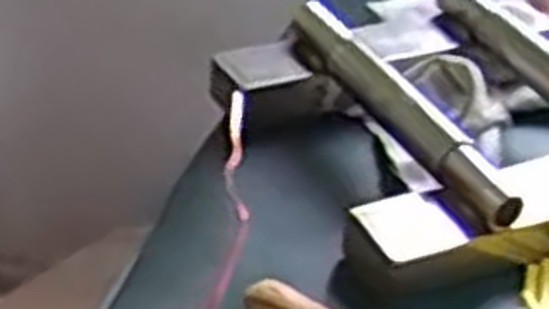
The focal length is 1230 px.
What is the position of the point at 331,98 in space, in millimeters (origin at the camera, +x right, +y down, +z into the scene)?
(29, -28, 622)

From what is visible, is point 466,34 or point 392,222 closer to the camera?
point 392,222

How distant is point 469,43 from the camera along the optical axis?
668 mm

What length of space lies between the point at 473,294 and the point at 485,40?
175 mm

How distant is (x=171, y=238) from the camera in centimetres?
61.3

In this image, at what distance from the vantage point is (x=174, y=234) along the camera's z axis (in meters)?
0.610

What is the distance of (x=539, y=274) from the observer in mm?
558

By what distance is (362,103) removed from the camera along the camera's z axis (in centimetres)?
59.9

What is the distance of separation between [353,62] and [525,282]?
135 millimetres

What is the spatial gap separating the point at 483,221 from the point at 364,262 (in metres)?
0.056

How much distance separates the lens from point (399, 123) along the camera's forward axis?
576mm

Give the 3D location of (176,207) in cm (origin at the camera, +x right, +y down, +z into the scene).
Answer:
(-4.8, 2.6, 60.3)

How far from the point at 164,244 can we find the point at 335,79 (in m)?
0.119

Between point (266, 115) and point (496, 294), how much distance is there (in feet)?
0.558

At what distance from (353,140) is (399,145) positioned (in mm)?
36

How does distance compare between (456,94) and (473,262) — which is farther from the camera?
(456,94)

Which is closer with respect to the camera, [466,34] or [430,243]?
[430,243]

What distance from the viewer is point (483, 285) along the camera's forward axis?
0.544 m

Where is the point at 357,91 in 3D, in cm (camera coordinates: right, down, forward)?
(4.0, -3.1, 60.2)

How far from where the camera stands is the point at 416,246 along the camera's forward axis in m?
0.552

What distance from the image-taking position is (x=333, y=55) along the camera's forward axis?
0.614 metres
